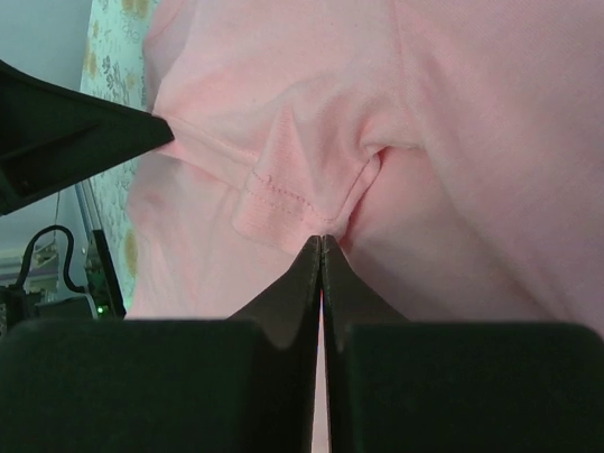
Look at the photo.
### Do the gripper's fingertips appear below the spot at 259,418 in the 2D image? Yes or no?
No.

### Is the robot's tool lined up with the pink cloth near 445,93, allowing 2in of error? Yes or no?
No

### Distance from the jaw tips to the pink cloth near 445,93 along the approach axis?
The pink cloth near 445,93 is 1.3cm ahead.

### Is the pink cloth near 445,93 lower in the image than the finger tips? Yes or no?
No.

